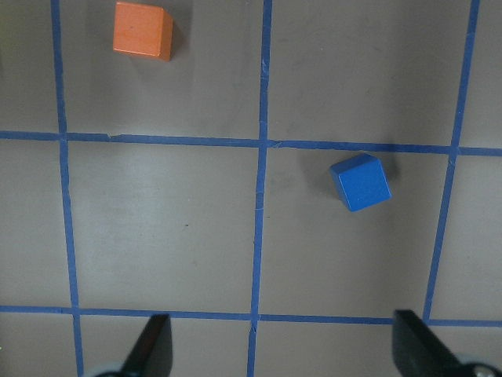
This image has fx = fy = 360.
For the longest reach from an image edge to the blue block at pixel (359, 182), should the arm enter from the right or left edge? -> Left
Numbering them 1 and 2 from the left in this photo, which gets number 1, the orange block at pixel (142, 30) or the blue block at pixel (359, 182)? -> The orange block
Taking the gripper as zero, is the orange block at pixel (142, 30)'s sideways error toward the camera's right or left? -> Left
